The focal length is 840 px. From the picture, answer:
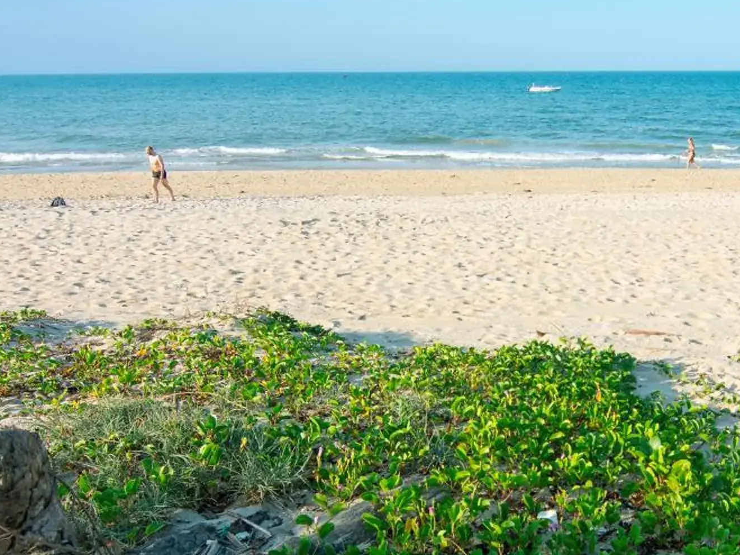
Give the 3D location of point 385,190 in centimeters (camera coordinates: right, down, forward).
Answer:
(59, -266, 2683)

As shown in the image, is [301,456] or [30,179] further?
[30,179]

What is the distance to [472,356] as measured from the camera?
692 centimetres

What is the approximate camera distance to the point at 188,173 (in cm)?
3271

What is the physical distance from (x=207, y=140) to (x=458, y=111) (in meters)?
23.6

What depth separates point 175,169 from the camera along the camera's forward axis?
34.7 meters

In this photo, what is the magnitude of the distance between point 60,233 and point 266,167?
1983cm

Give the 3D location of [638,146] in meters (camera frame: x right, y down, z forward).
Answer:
(12.89, -6.38, 39.17)

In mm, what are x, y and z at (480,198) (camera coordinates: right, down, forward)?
(2782, -1948, 20843)

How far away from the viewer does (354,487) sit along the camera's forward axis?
4431 millimetres

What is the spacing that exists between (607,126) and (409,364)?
45545mm

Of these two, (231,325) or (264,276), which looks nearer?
(231,325)

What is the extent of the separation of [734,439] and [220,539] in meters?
3.13

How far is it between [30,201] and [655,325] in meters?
18.3

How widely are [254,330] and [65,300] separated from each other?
350 centimetres

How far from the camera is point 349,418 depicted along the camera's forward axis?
5497 millimetres

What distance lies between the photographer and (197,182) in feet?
97.4

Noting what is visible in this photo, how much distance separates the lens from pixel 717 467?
438 cm

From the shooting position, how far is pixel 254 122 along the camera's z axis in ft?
182

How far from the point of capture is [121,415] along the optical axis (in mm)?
5597

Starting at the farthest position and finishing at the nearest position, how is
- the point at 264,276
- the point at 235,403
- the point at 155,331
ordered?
the point at 264,276 → the point at 155,331 → the point at 235,403

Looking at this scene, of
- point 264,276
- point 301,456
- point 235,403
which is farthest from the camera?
point 264,276

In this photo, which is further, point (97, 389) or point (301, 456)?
point (97, 389)
